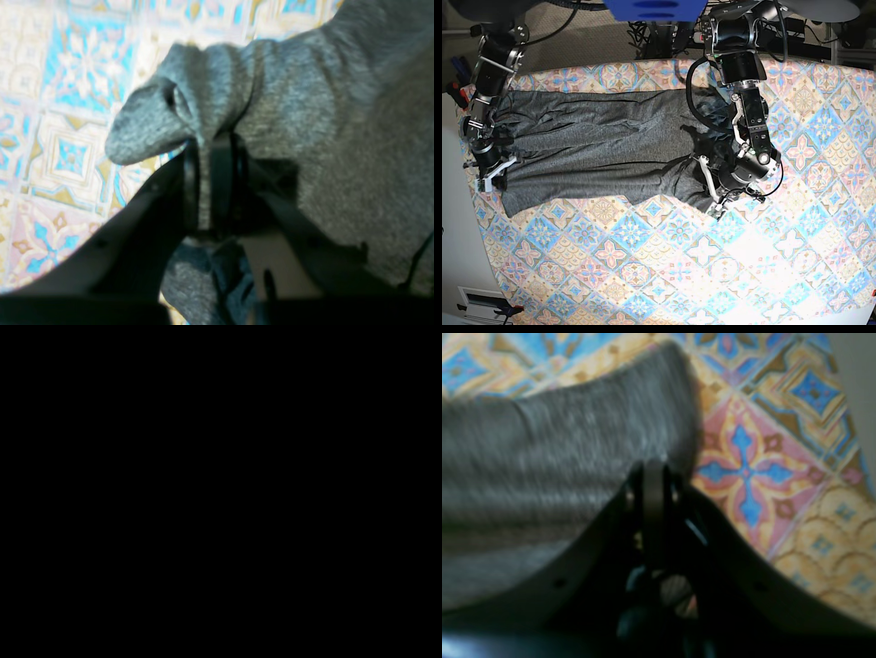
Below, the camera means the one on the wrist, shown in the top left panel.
Prompt: Depth estimate for the point at (79, 138), please. (in millimeters) Return JSON.
Response: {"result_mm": 225}

Prompt: How far apart, point to point, are the point at (89, 114) and the point at (78, 155)? (in millimeters) Return JSON.
Response: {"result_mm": 39}

Prompt: Please determine how far apart the point at (79, 138) and the point at (5, 40) are. (in millimeters) Return JSON.
Response: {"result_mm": 131}

Prompt: What's the z-distance of the point at (78, 155) from the camera? (in millimeters) Return JSON.
Response: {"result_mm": 225}

Prompt: How much more depth does the point at (5, 40) have than the point at (215, 195)? (in millimeters) Return JSON.
Response: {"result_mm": 143}

